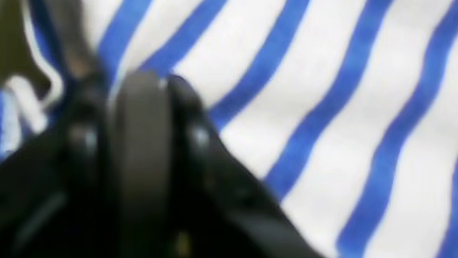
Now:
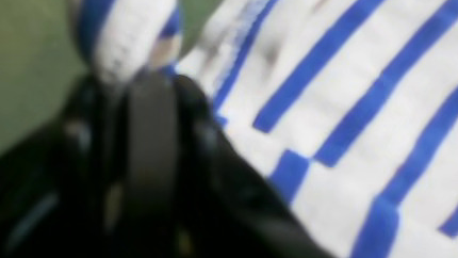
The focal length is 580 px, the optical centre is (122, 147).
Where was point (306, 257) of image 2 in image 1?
on the gripper
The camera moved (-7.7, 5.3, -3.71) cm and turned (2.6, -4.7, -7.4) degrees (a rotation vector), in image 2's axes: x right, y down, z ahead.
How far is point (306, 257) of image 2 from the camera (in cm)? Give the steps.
Match in image 1: it moves with the camera, so can't triangulate
Estimated depth ≈ 7.2 cm
